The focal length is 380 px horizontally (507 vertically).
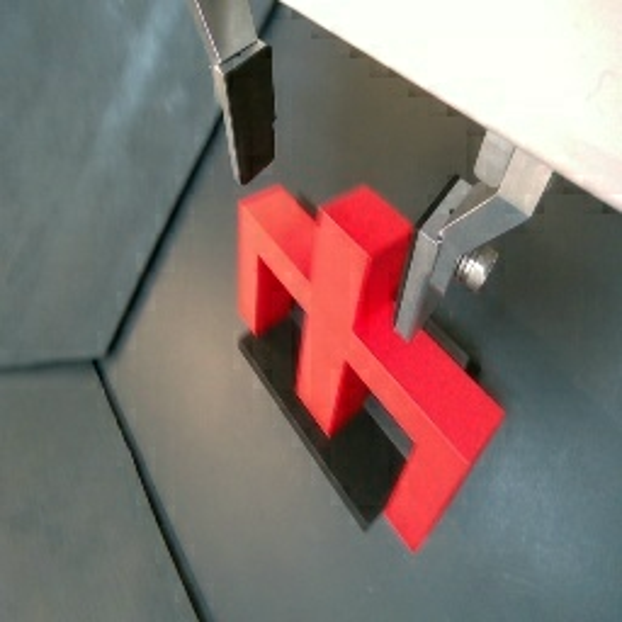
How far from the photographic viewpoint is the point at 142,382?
0.35 m

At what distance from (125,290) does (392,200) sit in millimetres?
258

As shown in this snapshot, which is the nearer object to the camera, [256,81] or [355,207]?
[256,81]

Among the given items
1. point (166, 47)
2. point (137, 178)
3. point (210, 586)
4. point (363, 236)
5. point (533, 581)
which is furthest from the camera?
point (137, 178)

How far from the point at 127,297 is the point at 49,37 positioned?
173 mm

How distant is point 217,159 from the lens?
34.0 cm

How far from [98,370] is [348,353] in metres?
0.32

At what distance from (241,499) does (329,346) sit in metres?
0.14

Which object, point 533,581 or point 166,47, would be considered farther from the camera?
point 166,47

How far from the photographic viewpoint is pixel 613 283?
0.19 metres

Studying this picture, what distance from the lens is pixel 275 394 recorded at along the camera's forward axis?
23.4 centimetres

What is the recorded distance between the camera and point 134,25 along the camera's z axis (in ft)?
1.03

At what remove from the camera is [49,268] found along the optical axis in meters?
0.35

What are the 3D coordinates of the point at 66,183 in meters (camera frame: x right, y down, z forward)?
(-0.212, -0.085, 0.336)

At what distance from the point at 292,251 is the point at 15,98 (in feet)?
0.94

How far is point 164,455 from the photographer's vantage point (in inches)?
12.93

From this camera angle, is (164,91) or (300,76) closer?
(300,76)

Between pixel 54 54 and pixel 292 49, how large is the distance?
0.20 metres

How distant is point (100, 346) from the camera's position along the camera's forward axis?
374 mm

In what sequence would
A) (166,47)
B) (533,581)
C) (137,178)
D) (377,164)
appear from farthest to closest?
(137,178), (166,47), (377,164), (533,581)

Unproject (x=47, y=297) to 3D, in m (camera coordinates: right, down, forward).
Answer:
(-0.244, -0.009, 0.357)

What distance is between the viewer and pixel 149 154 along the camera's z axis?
33.6 centimetres

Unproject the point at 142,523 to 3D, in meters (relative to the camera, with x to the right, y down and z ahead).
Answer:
(-0.134, 0.133, 0.312)
